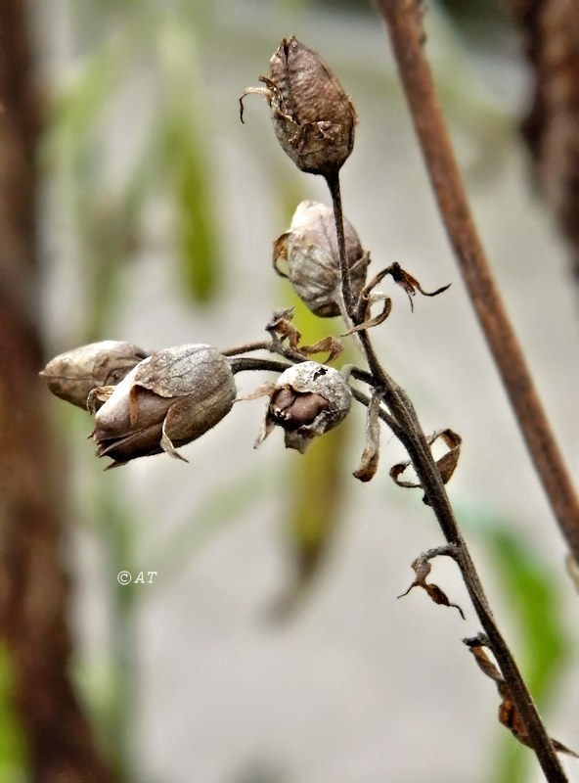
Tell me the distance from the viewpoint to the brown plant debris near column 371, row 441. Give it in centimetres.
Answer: 15.9 centimetres.
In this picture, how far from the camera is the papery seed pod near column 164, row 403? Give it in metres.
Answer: 0.164 metres.
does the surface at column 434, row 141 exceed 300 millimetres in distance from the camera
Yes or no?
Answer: No.
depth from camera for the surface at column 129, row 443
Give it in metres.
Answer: 0.161 metres.
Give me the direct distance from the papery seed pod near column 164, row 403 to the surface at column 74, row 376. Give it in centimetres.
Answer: 1.8 centimetres.
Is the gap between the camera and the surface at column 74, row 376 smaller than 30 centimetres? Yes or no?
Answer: Yes.
